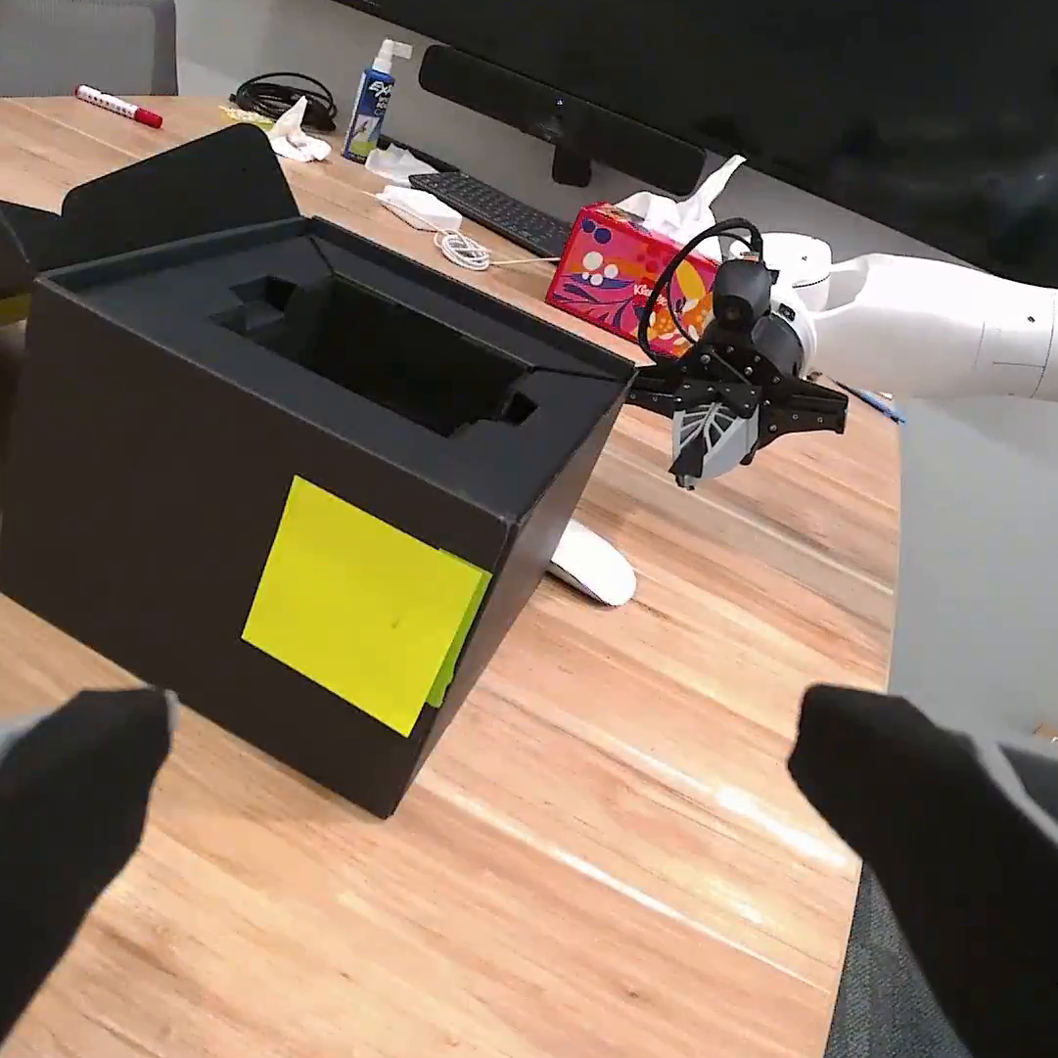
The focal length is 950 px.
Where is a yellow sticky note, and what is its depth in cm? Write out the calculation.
Location: (366, 608)
Edges: (266, 562), (455, 659)
Apparent span = sqrt((455 - 266)^2 + (659 - 562)^2) = 212 px
Physical span: about 8.0 cm
Distance = focal length * physical span / apparent span = 950 * 8.0 / 212 = 35.8 cm
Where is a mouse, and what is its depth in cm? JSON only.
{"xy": [592, 567], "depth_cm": 59.5}
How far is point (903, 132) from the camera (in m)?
1.267
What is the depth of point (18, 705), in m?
0.370
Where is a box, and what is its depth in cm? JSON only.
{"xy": [270, 405], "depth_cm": 33.4}
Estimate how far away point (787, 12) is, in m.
1.274
